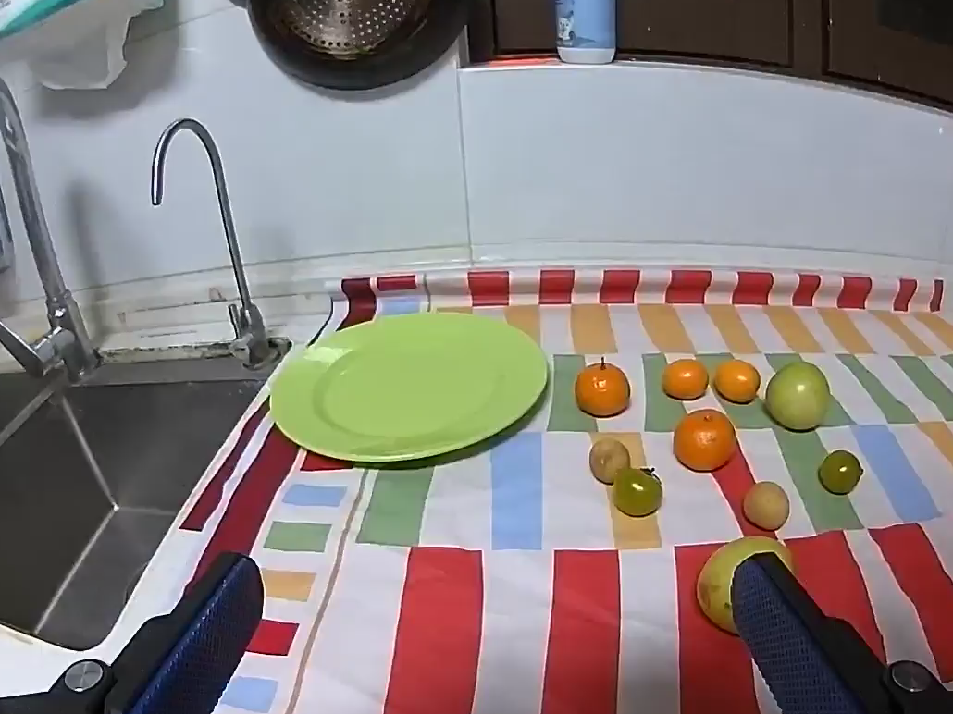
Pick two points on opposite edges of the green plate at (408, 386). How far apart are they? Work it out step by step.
Physical size ≈ 21.8 cm
Opposite edges: (271, 403), (547, 370)
Size in pixels = √((547 − 271)² + (403 − 370)²) = 278 px
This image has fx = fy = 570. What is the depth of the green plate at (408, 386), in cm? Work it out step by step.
Depth = focal length × physical size / size in pixels = 570 × 21.8 / 278 = 44.7 cm
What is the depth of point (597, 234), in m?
0.570
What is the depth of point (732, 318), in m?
0.545
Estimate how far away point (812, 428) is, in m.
0.382
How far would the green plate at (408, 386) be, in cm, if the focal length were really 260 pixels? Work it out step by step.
Depth = focal length × physical size / size in pixels = 260 × 21.8 / 278 = 20.4 cm
